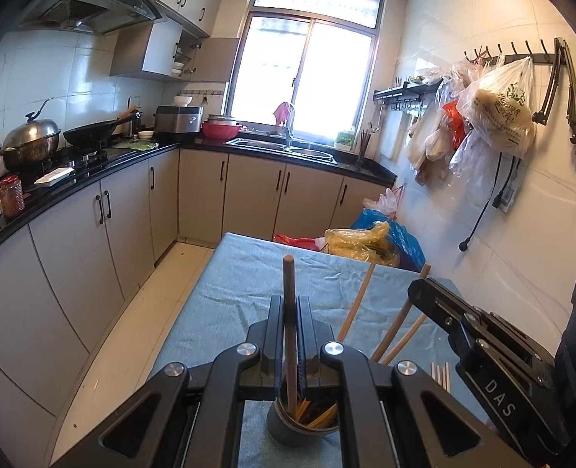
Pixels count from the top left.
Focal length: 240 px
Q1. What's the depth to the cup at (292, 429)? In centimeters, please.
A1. 16.0

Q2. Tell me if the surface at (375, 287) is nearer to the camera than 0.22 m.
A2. no

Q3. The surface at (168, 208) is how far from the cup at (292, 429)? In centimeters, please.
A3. 155.3

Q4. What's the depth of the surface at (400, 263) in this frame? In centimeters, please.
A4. 96.1

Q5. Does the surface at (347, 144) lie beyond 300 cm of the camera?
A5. no

